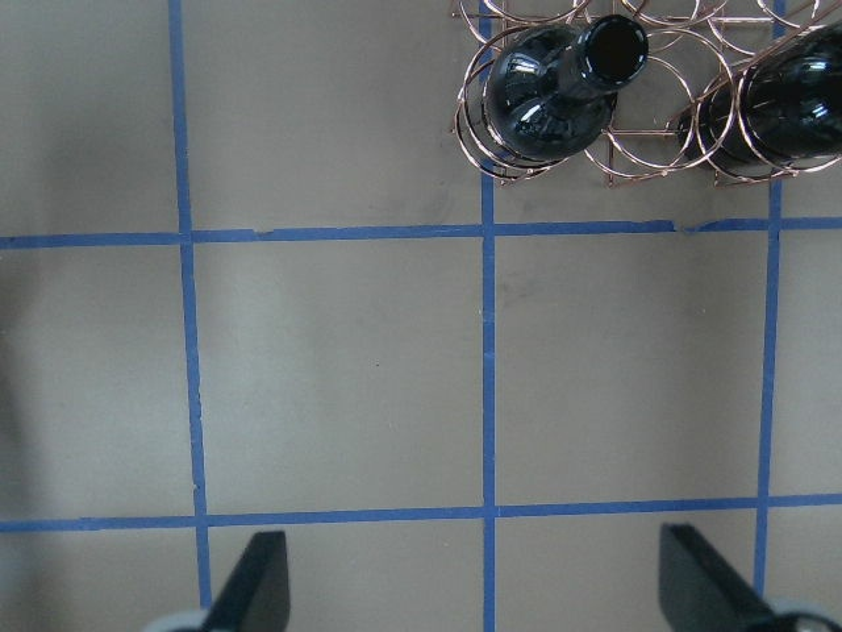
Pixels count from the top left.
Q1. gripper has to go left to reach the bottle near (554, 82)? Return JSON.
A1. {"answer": false}

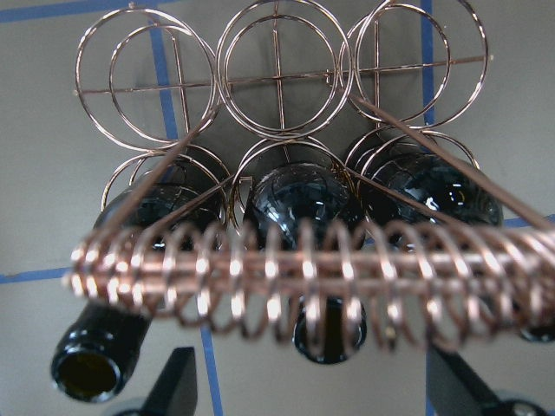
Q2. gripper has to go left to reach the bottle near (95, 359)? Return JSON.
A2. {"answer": true}

